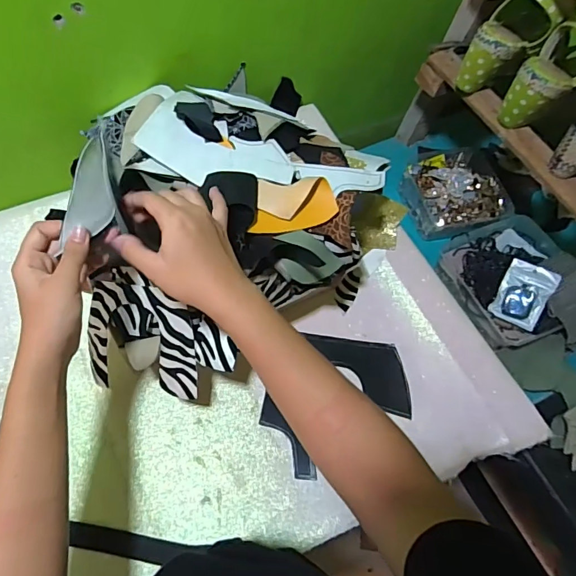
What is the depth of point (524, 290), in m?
0.715
